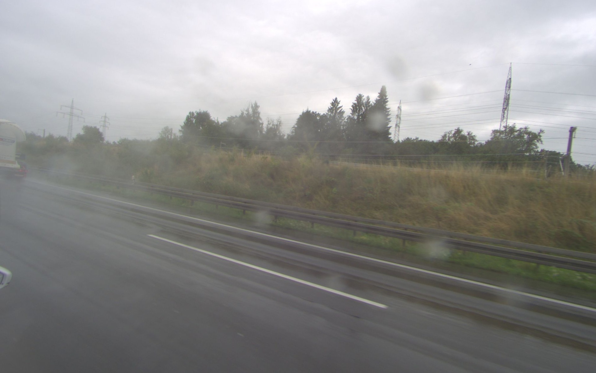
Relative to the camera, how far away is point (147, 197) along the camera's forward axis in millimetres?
18935

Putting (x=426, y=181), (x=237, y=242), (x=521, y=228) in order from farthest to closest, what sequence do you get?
(x=426, y=181)
(x=521, y=228)
(x=237, y=242)

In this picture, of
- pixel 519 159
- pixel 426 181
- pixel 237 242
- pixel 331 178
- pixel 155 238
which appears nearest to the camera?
pixel 155 238

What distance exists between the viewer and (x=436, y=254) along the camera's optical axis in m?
10.5

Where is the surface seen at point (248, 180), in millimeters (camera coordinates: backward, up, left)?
(-22084, 978, 3698)

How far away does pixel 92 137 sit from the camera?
1608 inches

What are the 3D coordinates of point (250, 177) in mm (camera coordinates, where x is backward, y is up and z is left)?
(-22524, 1261, 3596)

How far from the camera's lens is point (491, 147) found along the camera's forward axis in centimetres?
6925

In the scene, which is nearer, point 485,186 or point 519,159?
point 485,186

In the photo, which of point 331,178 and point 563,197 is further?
point 331,178

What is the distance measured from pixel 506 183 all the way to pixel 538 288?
7870mm

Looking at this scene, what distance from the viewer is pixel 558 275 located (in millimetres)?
9220

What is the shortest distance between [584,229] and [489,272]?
20.0ft

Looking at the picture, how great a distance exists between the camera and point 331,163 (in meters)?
22.3

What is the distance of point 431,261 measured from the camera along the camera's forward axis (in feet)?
33.9

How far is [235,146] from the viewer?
2718cm

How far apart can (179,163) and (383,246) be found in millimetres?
23074

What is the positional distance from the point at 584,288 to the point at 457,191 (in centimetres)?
821

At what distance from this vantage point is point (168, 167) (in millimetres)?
28044

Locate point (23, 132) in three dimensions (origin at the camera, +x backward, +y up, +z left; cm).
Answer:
(-2104, 411, 1898)

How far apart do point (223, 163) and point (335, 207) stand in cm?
1114

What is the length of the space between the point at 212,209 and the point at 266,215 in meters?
3.10

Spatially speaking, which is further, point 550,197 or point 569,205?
point 550,197
